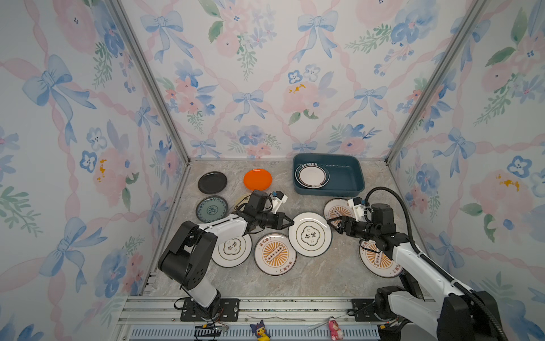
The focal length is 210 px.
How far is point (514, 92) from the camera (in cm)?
61.1
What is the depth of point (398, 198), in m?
0.630
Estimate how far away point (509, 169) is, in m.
0.616
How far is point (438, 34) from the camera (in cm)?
78.3
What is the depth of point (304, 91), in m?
0.957
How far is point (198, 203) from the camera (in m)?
1.023
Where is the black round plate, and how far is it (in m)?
(211, 182), 1.122 m
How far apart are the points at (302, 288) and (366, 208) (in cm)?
38.7
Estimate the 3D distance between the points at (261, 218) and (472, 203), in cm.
73.6
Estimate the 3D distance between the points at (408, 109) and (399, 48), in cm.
31.0
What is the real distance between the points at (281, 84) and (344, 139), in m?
0.469
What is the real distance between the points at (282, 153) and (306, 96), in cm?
36.0
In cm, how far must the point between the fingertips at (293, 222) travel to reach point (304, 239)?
7.7
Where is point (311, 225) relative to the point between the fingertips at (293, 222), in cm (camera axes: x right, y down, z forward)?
7.7, 1.3, 0.9
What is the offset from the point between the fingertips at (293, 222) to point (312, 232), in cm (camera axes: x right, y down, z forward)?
8.0, 3.8, -0.4
